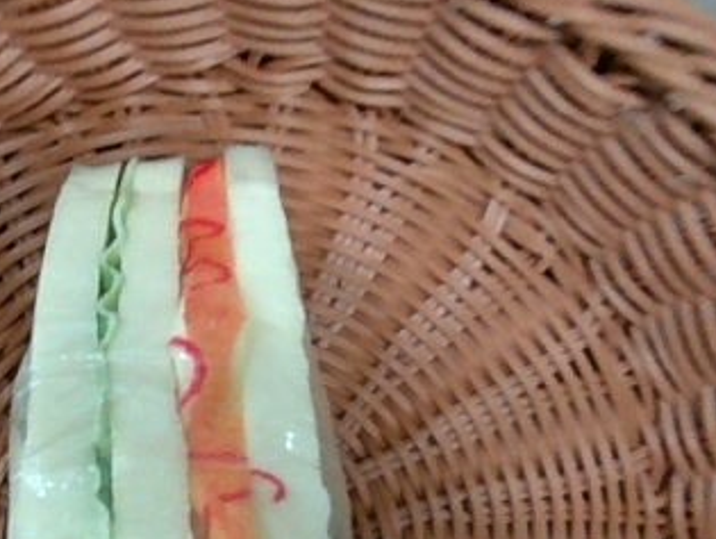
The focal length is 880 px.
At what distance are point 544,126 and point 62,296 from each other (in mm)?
108

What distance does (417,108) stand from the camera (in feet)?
0.682

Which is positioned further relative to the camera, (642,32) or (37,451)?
(642,32)

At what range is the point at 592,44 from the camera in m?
0.177

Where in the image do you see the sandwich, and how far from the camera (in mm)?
(173,517), 133 mm

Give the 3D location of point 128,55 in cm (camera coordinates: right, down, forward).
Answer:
(-5.2, -4.8, 19.5)

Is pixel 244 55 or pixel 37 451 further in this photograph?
pixel 244 55

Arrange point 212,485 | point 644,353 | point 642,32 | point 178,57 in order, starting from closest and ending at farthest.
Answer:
point 212,485, point 642,32, point 178,57, point 644,353

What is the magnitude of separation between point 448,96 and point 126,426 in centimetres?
10.5

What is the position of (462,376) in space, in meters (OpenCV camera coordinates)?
(0.025, 0.026, 0.218)

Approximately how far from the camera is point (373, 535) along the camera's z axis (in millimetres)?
217

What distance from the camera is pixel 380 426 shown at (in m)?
0.217

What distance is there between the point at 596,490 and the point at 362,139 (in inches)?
4.06

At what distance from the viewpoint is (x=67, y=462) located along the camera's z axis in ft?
0.460

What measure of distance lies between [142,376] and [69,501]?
0.025 m

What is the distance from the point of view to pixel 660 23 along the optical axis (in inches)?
6.79

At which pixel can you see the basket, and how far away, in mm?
[619,287], 216 mm

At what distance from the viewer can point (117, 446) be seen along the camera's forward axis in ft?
0.464

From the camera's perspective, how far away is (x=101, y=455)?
5.53 inches
